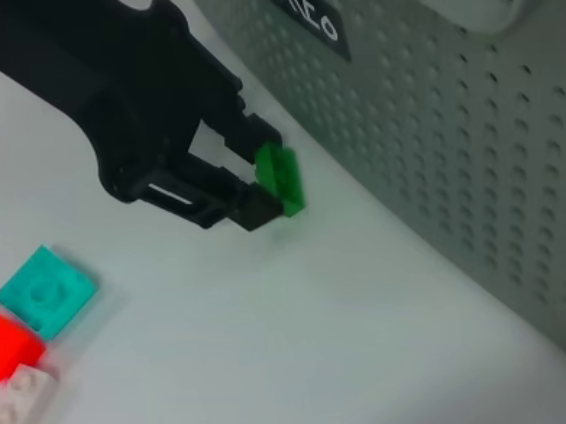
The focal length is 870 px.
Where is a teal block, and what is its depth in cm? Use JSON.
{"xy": [47, 293], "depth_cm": 37.5}
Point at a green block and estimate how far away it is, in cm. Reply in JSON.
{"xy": [275, 162], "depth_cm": 36.3}
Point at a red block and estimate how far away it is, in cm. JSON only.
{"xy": [5, 345], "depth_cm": 36.1}
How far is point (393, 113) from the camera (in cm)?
28.3
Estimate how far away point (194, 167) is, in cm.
30.9
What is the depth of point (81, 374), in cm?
36.2
